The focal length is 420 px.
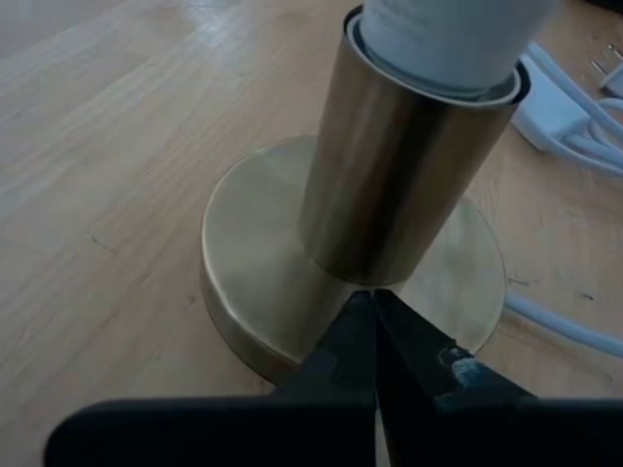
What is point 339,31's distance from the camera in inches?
9.92

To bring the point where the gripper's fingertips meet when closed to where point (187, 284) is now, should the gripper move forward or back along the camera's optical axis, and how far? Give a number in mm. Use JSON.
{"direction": "forward", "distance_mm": 20}

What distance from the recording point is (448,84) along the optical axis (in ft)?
0.242

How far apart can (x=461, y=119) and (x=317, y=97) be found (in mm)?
139

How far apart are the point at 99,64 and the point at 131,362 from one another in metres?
0.141

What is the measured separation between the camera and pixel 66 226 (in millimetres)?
135

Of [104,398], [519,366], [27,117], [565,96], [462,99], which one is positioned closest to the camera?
[462,99]

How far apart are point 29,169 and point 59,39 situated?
8.5 centimetres

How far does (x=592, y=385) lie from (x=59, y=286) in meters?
0.167

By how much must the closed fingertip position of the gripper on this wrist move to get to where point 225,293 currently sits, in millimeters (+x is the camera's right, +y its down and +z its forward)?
(-38, -5, 0)

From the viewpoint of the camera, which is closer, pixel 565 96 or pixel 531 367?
pixel 531 367

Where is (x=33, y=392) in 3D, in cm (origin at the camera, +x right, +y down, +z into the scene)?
(-6.7, 3.8, 10.3)

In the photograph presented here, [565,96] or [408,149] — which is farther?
[565,96]

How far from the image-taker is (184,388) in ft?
0.361

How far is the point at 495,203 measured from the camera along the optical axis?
0.180 meters

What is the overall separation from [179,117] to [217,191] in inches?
2.60

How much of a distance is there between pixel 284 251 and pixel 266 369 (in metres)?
0.032

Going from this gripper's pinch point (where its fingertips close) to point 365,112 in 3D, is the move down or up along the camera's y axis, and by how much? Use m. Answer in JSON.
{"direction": "up", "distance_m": 0.043}

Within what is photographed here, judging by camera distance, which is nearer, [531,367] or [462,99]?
[462,99]

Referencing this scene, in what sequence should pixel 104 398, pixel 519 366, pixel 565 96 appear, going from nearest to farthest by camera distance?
pixel 104 398, pixel 519 366, pixel 565 96

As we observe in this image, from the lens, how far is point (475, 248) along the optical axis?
0.132 m

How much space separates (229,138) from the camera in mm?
175

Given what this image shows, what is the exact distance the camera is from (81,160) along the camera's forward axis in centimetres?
15.3

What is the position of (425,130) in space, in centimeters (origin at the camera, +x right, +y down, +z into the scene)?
(2.1, -1.9, 7.7)

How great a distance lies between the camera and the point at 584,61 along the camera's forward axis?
11.67 inches

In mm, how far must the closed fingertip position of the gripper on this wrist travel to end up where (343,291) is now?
9

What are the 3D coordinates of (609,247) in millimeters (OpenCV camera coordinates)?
(131, 6, 176)
